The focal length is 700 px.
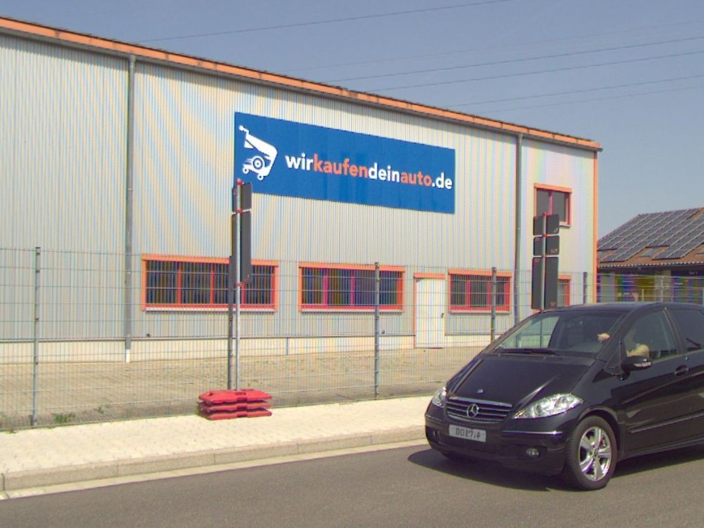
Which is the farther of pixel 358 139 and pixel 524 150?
pixel 524 150

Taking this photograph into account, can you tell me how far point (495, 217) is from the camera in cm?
2450

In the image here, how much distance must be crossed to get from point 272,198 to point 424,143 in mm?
5880

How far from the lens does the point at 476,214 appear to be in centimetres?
2388

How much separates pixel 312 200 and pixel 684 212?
43.7 metres

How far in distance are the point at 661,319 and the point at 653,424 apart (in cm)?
156

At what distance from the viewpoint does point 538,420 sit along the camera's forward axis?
6759mm

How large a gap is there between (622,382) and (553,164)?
2090cm

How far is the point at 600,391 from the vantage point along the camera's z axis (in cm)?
647

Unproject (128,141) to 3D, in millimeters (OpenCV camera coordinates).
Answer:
(-5526, -2930, 17022)

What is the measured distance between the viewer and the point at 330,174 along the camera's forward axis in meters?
20.6

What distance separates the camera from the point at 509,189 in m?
24.9

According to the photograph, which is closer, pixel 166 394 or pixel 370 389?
pixel 166 394

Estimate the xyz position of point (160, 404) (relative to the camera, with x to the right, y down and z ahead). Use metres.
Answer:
(-2.73, 1.92, 9.72)

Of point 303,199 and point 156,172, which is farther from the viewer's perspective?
point 303,199

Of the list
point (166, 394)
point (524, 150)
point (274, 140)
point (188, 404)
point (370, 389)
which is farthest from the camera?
point (524, 150)

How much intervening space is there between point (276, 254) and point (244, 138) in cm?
318

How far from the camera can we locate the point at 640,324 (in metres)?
8.47

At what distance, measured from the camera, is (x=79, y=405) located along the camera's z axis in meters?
9.31

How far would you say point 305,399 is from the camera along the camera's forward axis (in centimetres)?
1036

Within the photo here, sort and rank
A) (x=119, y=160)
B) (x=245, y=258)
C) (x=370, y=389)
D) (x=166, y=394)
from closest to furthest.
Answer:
(x=245, y=258), (x=166, y=394), (x=370, y=389), (x=119, y=160)

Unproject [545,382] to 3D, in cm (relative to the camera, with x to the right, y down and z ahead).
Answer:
(185, 110, 680)

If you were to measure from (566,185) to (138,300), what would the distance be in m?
16.7
